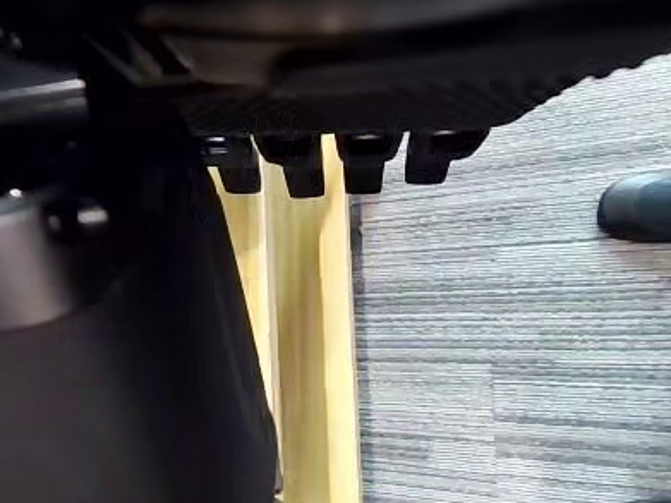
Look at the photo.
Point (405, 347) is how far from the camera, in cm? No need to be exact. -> 61 cm.
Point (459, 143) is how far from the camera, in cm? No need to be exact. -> 12 cm.
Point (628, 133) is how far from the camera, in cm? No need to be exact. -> 55 cm.
